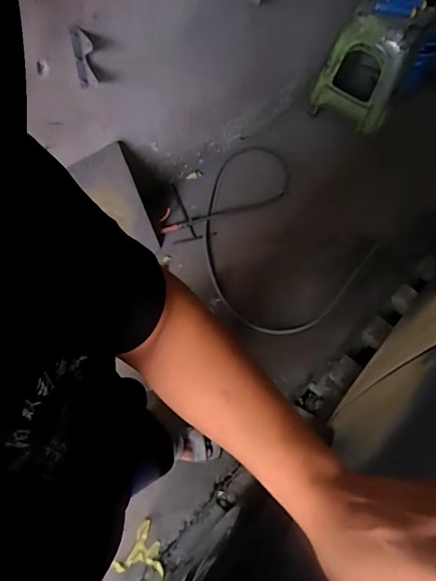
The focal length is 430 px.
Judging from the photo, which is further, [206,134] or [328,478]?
[206,134]

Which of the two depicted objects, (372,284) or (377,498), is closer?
(377,498)

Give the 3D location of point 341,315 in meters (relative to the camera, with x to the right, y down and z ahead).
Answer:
(0.451, 0.091, 1.592)

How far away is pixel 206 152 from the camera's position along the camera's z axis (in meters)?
1.802

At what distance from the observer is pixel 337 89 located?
1.774 meters

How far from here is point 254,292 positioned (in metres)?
1.650

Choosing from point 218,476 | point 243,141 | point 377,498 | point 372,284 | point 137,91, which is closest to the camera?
point 377,498

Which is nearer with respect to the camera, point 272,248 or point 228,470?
point 228,470

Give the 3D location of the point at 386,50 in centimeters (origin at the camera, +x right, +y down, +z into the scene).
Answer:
(60.5, -86.4, 156.1)

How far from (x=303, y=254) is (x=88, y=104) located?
95.2cm

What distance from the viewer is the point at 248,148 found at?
1.856 meters

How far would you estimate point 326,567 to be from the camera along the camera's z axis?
288 millimetres

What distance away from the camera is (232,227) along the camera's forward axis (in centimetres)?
172.7

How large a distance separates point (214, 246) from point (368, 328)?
64.6 cm

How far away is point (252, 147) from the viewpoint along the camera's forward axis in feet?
6.030

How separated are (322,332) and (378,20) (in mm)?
1095

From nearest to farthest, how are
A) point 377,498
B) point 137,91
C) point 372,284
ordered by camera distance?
1. point 377,498
2. point 137,91
3. point 372,284

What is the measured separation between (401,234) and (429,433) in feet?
4.625

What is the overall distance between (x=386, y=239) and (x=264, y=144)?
2.181 feet

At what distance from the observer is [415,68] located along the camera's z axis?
1.847 metres

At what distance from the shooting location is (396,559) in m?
0.256

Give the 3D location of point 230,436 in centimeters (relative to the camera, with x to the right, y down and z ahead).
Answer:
(1.0, 11.9, 35.6)

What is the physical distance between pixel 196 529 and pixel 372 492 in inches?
44.71
